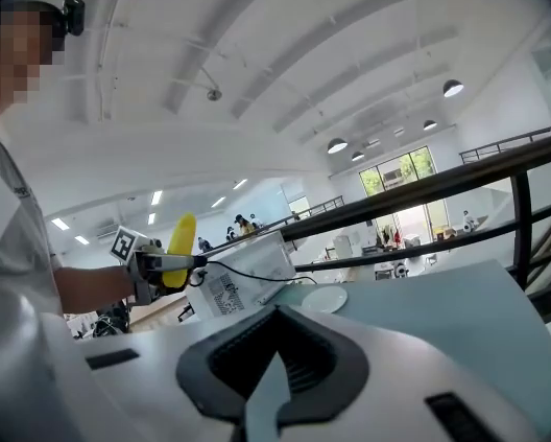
Q: What depth would a depth sensor at the camera report for the corn cob near (177,248) (m)? A rough figure will do. Number only.
A: 0.3
Q: What depth would a depth sensor at the camera report for the plate near (322,298) (m)? A rough figure will do. Number only.
A: 0.5
Q: What depth would a depth sensor at the camera report for the spot at (385,222) (m)? A rough figure will do. Number only.
A: 6.1
Q: What depth would a depth sensor at the camera report for the spot at (212,306) (m)? A rough figure will do. Number only.
A: 0.4
Q: What depth would a depth sensor at the camera report for the spot at (267,170) (m)? A rough figure will do. Number only.
A: 3.7
Q: What depth would a depth sensor at the camera report for the spot at (262,237) (m)? A rough figure will do. Number only.
A: 0.6
Q: Estimate how far from the lens the spot at (257,85) is. Use m. A rough figure will do. Number only.
A: 2.6
